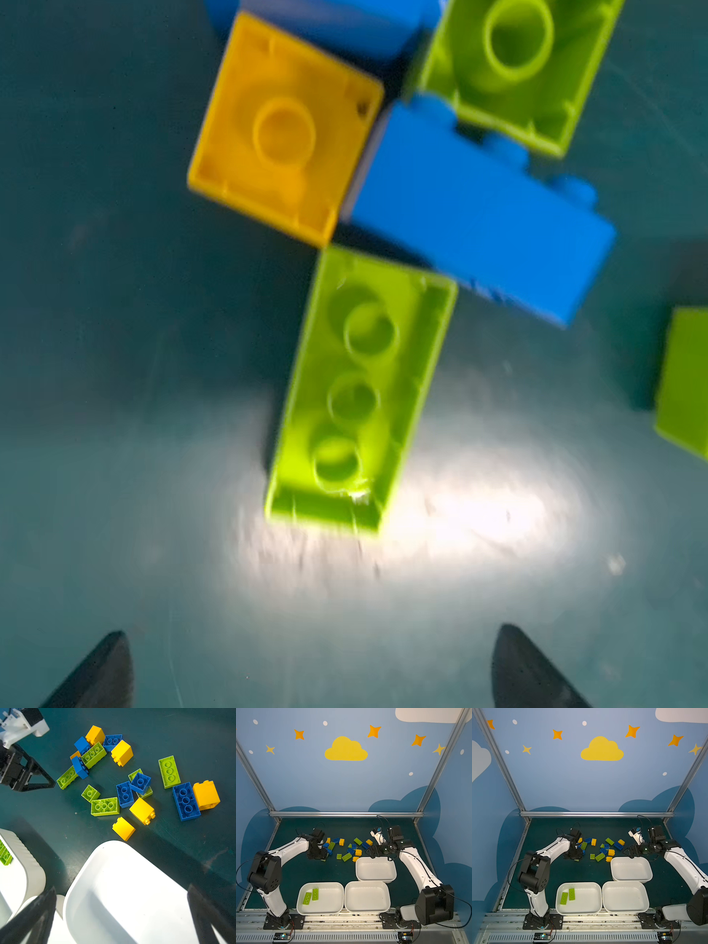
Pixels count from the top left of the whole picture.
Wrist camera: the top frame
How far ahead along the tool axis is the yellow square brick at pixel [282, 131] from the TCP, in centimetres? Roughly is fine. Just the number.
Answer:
5
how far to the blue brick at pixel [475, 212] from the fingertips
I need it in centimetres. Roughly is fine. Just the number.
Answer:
8
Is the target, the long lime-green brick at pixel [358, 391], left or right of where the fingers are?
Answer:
right
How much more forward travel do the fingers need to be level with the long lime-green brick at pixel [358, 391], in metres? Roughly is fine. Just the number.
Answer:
0.04
